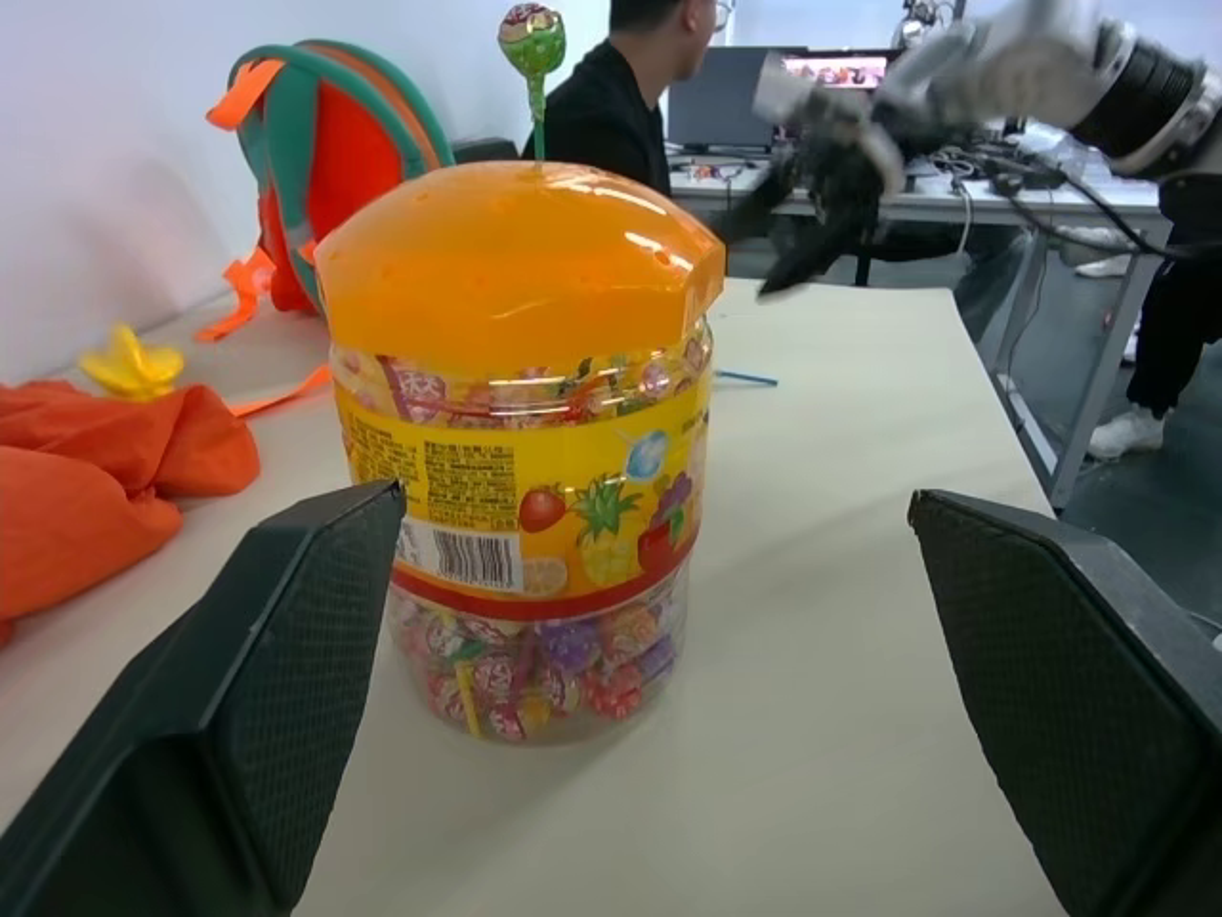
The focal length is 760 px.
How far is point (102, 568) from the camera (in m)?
0.38
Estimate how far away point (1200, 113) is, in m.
0.37
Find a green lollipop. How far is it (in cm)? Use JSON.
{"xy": [531, 42], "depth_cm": 29.0}
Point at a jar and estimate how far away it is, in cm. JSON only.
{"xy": [524, 342], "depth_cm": 20.6}
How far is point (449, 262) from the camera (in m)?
0.21
